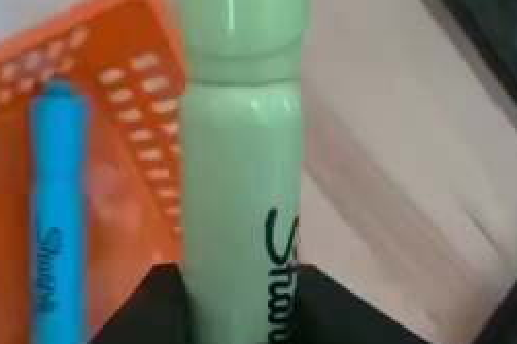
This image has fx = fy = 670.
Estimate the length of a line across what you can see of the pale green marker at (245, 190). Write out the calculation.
True size: about 1.5 cm
Endpoints: (182, 190), (297, 190)
Size in pixels = 297 - 182 = 115 px
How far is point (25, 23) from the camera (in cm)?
21.9
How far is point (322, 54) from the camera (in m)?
0.256
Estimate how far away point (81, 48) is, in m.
0.197
